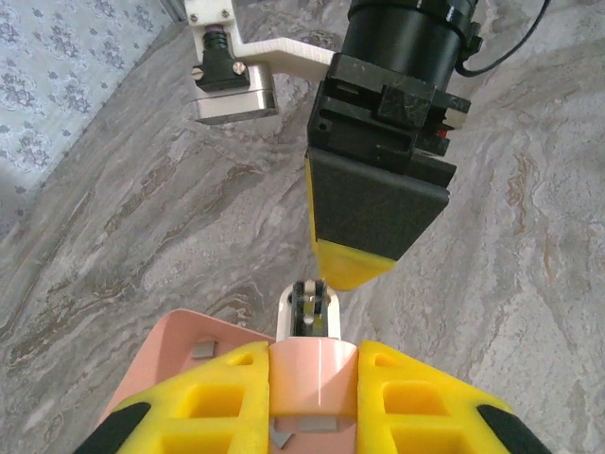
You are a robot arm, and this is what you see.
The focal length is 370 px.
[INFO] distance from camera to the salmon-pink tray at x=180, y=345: 29 centimeters
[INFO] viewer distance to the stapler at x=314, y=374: 8 centimeters
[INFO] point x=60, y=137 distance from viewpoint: 58 centimeters
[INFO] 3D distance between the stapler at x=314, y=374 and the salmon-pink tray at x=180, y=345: 25 centimeters
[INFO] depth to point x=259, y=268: 33 centimeters
